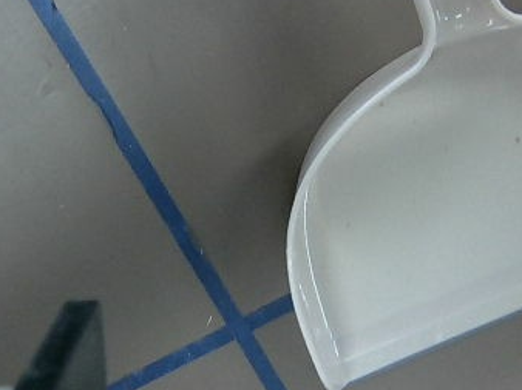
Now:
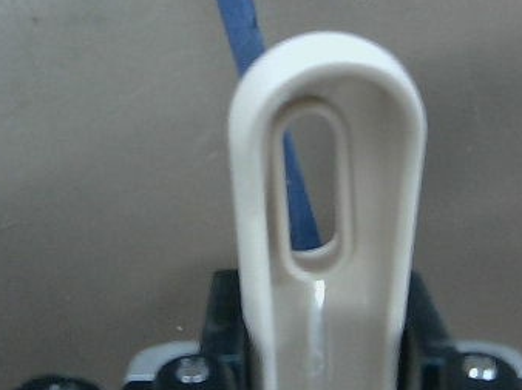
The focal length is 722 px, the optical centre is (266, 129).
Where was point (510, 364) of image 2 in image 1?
on the gripper
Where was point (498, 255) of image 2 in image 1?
[250, 117]
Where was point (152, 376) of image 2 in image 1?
on the gripper
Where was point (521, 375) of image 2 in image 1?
on the gripper
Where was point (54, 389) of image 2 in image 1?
on the gripper
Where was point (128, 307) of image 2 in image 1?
[28, 199]
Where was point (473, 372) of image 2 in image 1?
on the gripper
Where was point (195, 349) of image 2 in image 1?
on the gripper
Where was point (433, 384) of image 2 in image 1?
on the gripper
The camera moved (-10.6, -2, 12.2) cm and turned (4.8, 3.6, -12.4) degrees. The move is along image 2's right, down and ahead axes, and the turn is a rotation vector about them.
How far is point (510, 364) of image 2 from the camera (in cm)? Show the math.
Same point in image 1: it moves with the camera, so can't triangulate
Depth by eye ≈ 11.0 cm
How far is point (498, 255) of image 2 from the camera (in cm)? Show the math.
Same point in image 1: (250, 117)
Lens distortion: small
Corrected for the turn = (250, 117) rotated by (-4.8, -3.6, 12.4) degrees = (201, 169)
Parallax in x = 201 - 498 = -297 px
Pixels from centre = 201 - 266 = -65 px
Depth = (focal length · move right - pixels from centre · move ahead) / parallax = (722 · (-10.6) - (-65) · 12.2) / (-297) = (-7653.2 - (-793)) / (-297) = -6860.2 / (-297) = 23.1 cm
